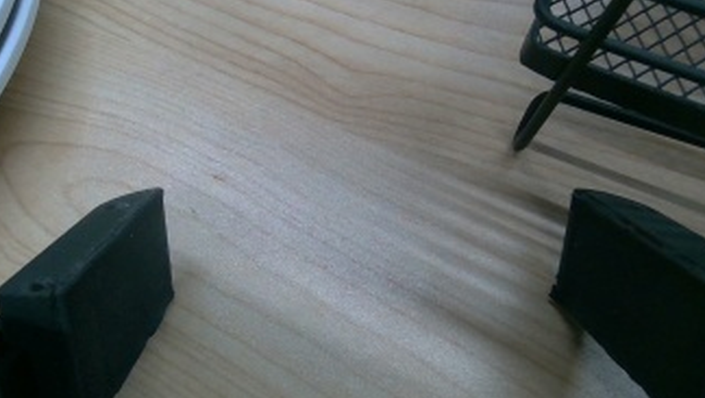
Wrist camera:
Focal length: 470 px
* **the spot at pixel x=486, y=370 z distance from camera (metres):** 0.095
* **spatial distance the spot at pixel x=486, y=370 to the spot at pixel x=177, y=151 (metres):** 0.085
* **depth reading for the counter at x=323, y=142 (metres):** 0.117
